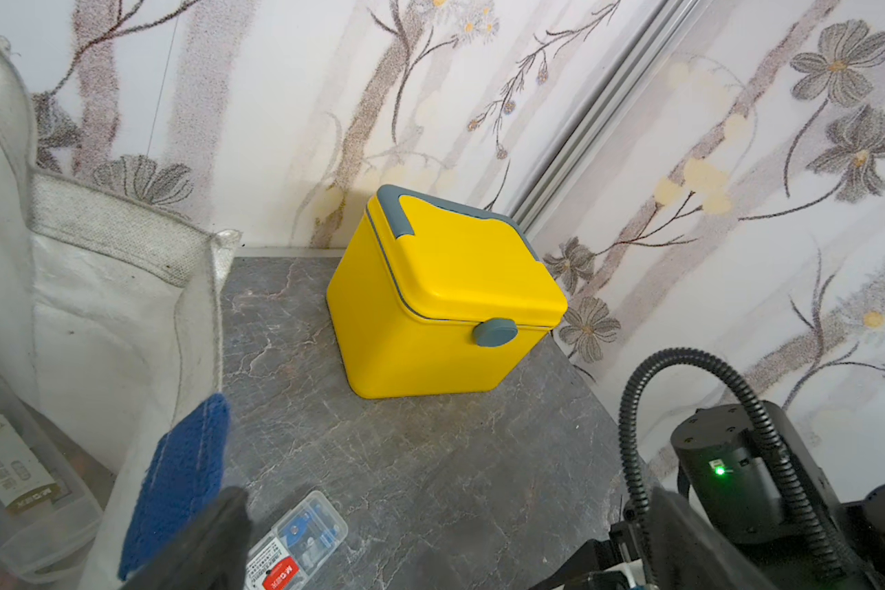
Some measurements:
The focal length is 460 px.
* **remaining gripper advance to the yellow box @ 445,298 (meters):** 0.27
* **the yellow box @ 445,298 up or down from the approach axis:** down
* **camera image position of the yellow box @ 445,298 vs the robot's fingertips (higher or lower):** higher
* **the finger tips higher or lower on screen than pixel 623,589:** higher
